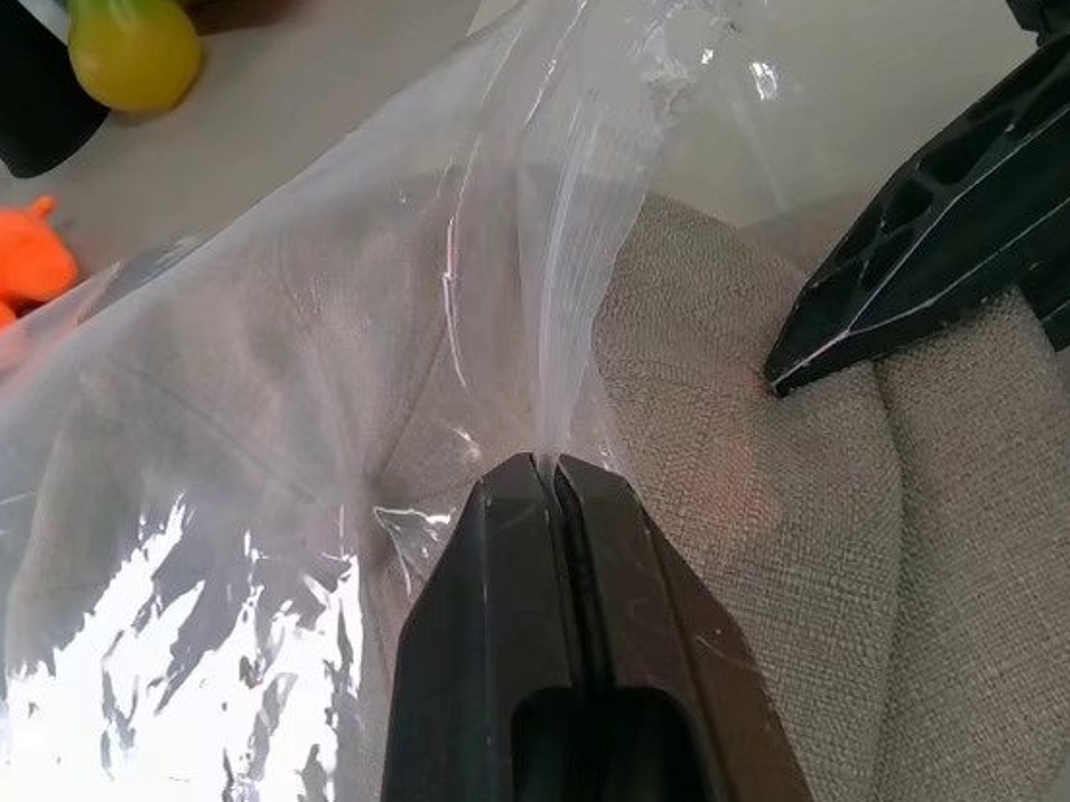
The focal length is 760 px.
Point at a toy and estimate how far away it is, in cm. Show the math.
Pixel: (134, 45)
Opposite edges: (68, 45), (199, 45)
Size in pixels = 199 − 68 = 131 px
Real size ≈ 5.6 cm
Depth = focal length × real size / size in pixels = 760 × 5.6 / 131 = 32.5 cm
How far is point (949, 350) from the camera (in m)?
0.129
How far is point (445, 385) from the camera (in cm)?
13.2
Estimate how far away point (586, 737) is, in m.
0.061
